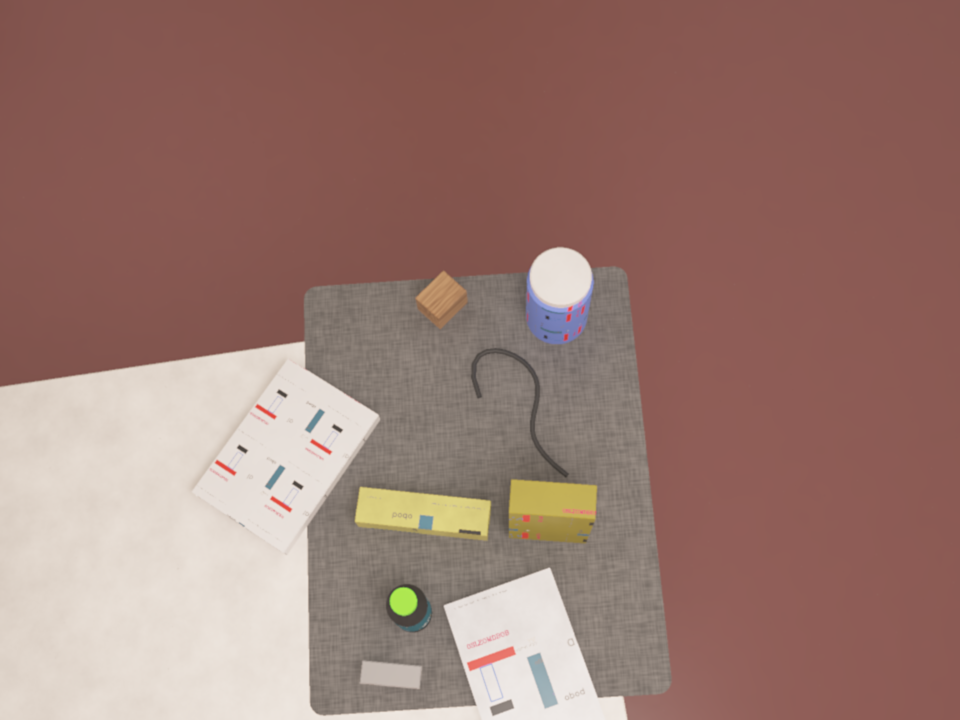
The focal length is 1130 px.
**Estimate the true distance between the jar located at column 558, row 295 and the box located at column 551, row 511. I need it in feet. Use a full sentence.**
The estimated distance from the box located at column 551, row 511 to the jar located at column 558, row 295 is 0.9 feet.

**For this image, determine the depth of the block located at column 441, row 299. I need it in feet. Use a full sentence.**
In this image, the depth of the block located at column 441, row 299 is roughly 4.9 feet.

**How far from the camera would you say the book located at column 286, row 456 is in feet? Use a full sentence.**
Relative to the camera, the book located at column 286, row 456 sits at a depth of 4.8 feet.

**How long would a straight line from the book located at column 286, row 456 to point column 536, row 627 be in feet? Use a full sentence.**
The distance of the book located at column 286, row 456 from point column 536, row 627 is about 1.3 feet.

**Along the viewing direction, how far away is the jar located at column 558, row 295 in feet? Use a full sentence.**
The jar located at column 558, row 295 is at a depth of 4.6 feet.

